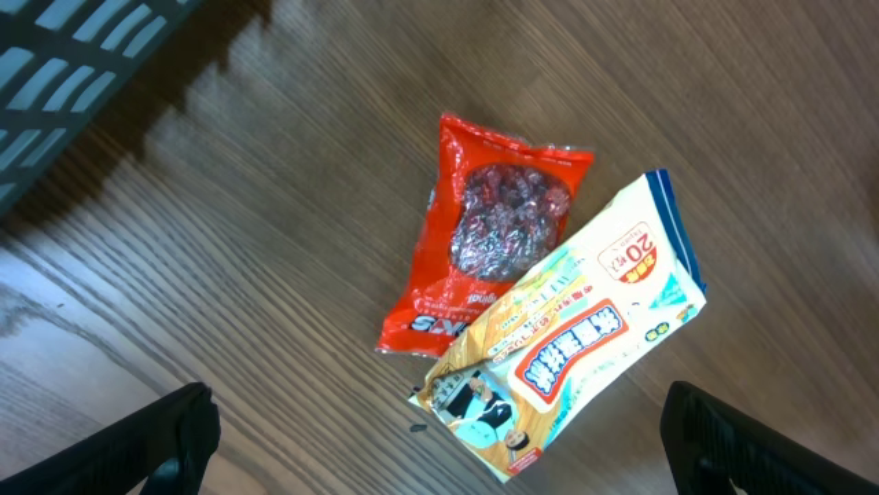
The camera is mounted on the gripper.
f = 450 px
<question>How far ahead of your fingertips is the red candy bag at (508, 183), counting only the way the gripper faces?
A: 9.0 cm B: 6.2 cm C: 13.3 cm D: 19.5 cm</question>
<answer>D</answer>
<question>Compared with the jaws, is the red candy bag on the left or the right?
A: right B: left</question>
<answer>A</answer>
